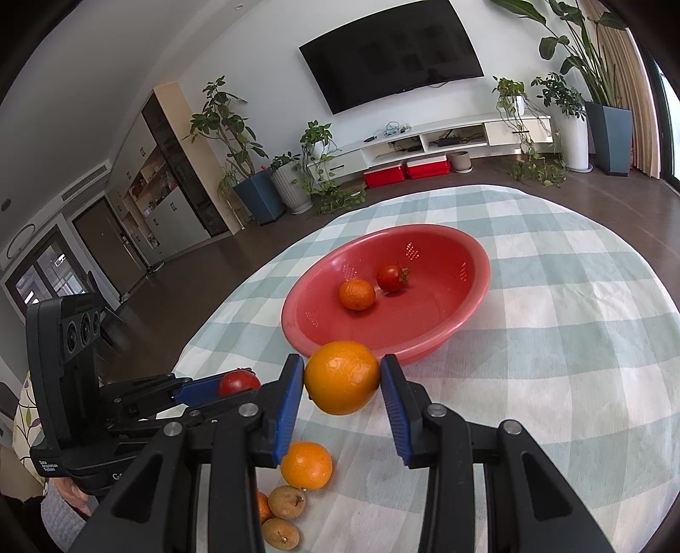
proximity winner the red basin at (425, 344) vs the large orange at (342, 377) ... the large orange
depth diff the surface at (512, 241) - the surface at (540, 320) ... 9 centimetres
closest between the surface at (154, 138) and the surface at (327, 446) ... the surface at (327, 446)
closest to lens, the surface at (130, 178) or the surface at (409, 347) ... the surface at (409, 347)
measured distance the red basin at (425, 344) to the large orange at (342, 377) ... 7 centimetres
